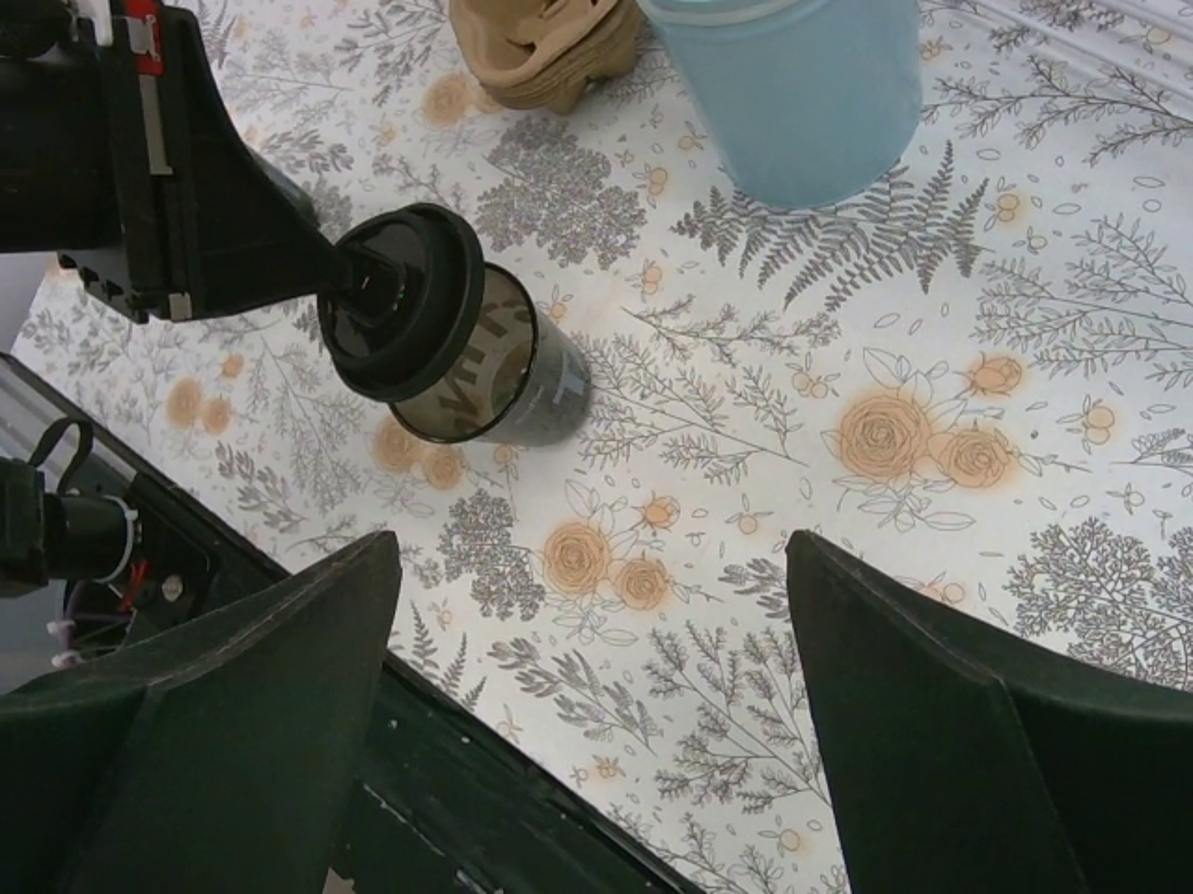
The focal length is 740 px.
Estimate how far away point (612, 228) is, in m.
0.428
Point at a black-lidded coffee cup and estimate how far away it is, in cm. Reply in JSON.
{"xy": [437, 334], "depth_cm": 29.8}
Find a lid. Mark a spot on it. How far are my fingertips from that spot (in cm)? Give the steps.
Where the fingertips would meet: pixel (590, 549), depth ≈ 14.9 cm
Lid: pixel (399, 326), depth ≈ 30.1 cm
Ahead = object depth - fingertip depth = 30.1 - 14.9 = 15.2 cm
Right of the fingertips ≈ -8.0 cm
Down from the fingertips ≈ -7.2 cm
Distance = √(ahead² + right² + down²) = √(15.2² + (-8.0)² + (-7.2)²) = 18.6 cm
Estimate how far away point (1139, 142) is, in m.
0.323
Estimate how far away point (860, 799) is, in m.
0.107
